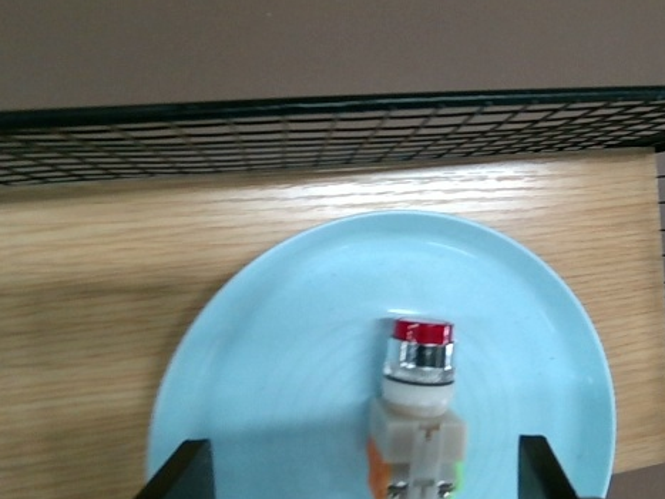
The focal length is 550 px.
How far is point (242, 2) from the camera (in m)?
0.369
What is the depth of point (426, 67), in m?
0.399
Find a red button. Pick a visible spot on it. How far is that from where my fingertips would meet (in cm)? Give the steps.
Where the fingertips would meet: at (368, 453), depth: about 16.4 cm
Red button: at (417, 427), depth: about 20.4 cm
Forward = object depth - fingertip depth = 20.4 - 16.4 = 4.0 cm
Right of the fingertips: about 1.6 cm
Down from the fingertips: about 0.5 cm
Straight-line distance = sqrt(forward^2 + right^2 + down^2) = sqrt(4.0^2 + 1.6^2 + 0.5^2) = 4.3 cm
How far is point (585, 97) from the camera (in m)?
0.161
